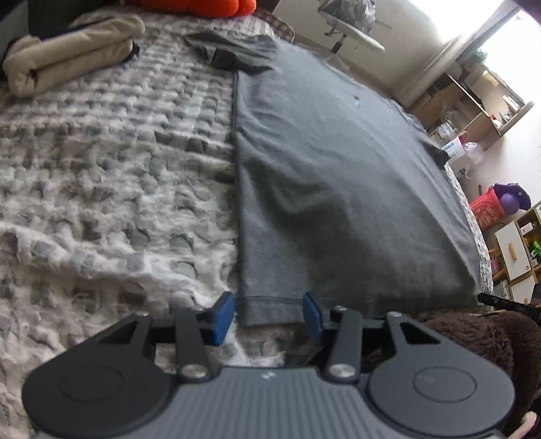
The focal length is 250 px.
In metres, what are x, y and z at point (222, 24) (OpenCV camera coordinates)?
(-0.106, -0.501, 0.426)

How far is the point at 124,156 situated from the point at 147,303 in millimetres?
123

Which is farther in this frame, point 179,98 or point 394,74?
point 394,74

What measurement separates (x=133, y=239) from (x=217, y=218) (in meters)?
0.069

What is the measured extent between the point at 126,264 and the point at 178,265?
0.036m

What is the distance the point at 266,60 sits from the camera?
1.125ft

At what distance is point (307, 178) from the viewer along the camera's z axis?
237 mm

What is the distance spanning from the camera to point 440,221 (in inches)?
12.85

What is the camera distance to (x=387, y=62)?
192.3cm

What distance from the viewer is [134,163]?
0.183 m

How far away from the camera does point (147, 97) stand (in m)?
0.233

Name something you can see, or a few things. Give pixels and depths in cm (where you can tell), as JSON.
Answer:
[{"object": "rolled beige cloth", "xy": [68, 51]}, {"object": "crumpled dark grey garment", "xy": [233, 51]}, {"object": "grey-white quilted bed cover", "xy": [101, 169], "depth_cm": 16.9}, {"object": "grey T-shirt", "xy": [338, 176], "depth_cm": 25.2}]

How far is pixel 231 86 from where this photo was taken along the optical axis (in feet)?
0.984

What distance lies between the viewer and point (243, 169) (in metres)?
0.220

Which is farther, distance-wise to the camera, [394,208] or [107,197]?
[394,208]

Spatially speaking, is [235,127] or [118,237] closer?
[118,237]

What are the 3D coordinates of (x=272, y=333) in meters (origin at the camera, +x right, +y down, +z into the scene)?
(0.003, 0.071, 0.182)

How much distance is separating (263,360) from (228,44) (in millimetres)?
472
